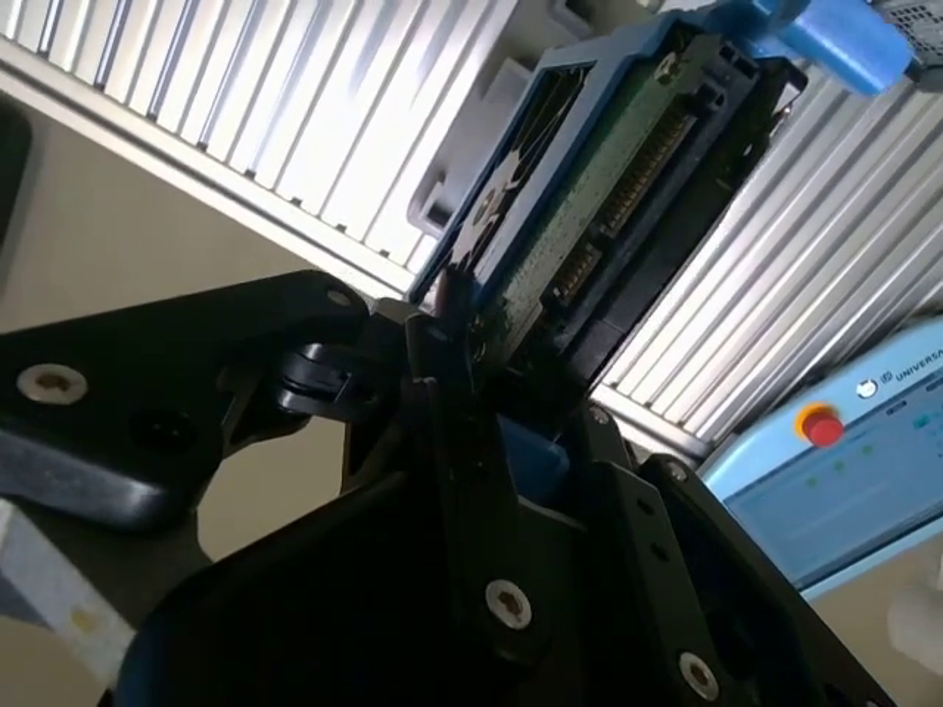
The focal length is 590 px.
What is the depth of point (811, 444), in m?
0.509
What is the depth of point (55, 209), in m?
1.298
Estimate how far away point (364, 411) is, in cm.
11.2
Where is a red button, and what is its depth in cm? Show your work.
Pixel: (822, 427)
Edge pixels: (808, 415), (836, 442)
Size in the image = sqrt((836 - 808)**2 + (442 - 415)**2) = 39 px
Physical size ~ 3.1 cm
Depth = focal length * physical size / size in the image = 590 * 3.1 / 39 = 46.9 cm
